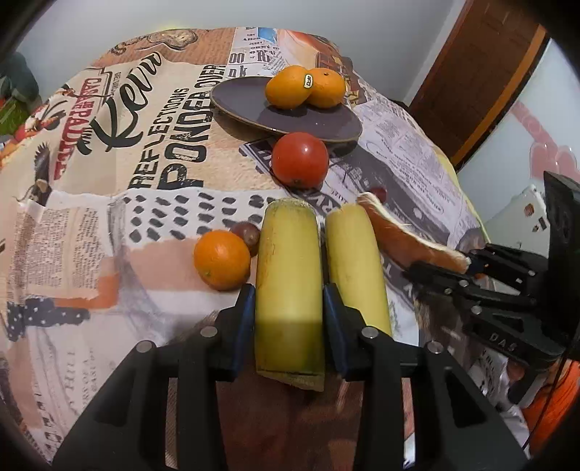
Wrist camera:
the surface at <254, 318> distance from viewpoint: 10.4 cm
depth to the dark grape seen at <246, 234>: 13.4 cm
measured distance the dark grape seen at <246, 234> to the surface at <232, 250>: 2.0 cm
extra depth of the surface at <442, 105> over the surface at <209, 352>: 133.2 cm
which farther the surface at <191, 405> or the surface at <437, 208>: the surface at <437, 208>
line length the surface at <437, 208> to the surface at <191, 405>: 29.6 cm
